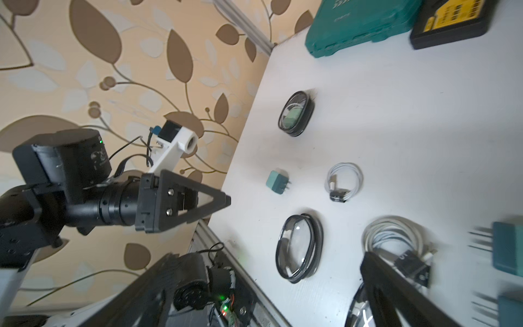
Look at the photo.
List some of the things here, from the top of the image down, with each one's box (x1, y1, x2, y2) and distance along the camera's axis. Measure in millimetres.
- green plastic case: [305, 0, 422, 57], 401 mm
- black and yellow box: [410, 0, 497, 49], 274 mm
- coiled white cable: [324, 163, 363, 201], 325 mm
- teal power adapter: [266, 171, 289, 195], 427 mm
- coiled white cable: [362, 217, 424, 258], 255 mm

